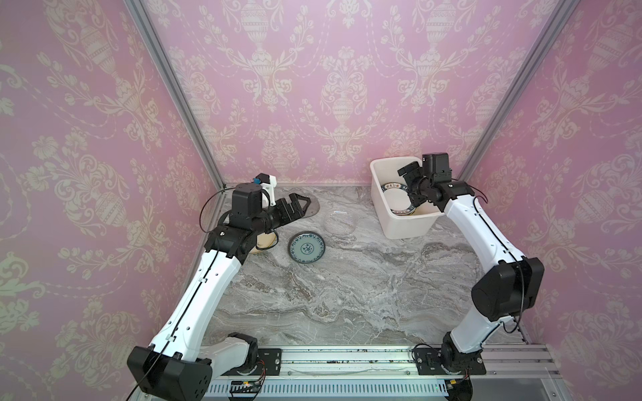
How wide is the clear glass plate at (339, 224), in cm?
12.9
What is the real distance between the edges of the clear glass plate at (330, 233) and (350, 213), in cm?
13.2
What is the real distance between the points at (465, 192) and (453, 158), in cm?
64.9
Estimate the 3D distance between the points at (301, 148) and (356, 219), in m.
0.400
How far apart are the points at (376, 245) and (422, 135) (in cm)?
50.9
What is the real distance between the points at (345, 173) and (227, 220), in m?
0.595
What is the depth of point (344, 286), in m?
0.908
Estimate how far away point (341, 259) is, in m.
0.983
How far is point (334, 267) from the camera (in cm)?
96.0
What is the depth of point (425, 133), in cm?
105.2
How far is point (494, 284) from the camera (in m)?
0.464
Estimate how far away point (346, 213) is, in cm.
112.7
